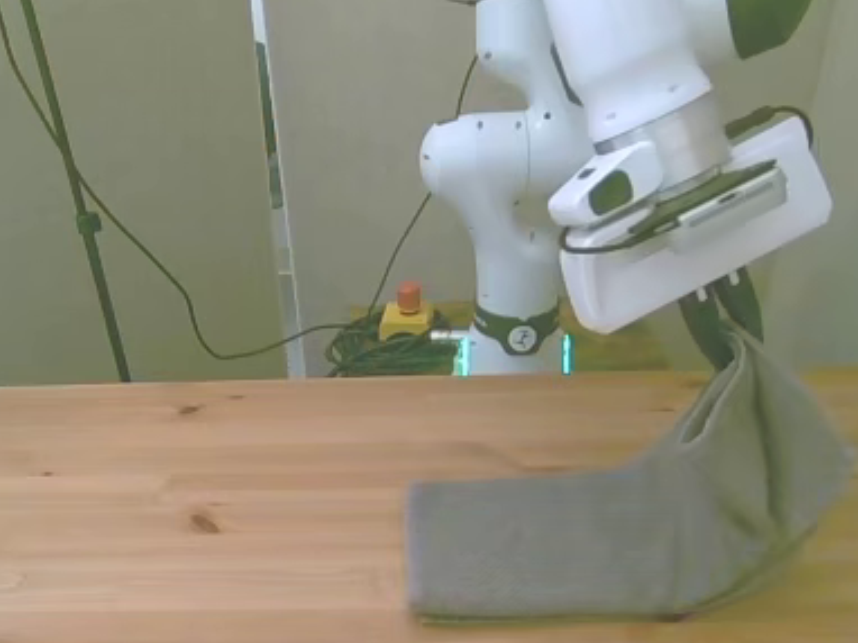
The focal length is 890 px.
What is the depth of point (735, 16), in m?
0.62
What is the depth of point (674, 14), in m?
0.57
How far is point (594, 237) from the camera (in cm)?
61.7
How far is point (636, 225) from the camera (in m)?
0.62
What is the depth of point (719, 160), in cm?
60.1
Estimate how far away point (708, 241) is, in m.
0.64
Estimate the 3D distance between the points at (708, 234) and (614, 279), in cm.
7.5
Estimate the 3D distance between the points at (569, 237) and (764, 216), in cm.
14.0
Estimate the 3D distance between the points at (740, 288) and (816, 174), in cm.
9.3
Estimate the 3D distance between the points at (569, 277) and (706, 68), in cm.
18.8
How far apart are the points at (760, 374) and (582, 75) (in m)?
0.26
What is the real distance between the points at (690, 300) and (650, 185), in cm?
9.9
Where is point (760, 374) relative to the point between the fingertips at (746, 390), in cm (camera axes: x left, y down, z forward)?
-0.5, -1.1, -1.4
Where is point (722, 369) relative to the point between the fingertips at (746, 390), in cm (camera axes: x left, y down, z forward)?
2.2, -1.5, -0.7
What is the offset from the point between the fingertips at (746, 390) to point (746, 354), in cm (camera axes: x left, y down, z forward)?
0.8, -2.6, -2.0
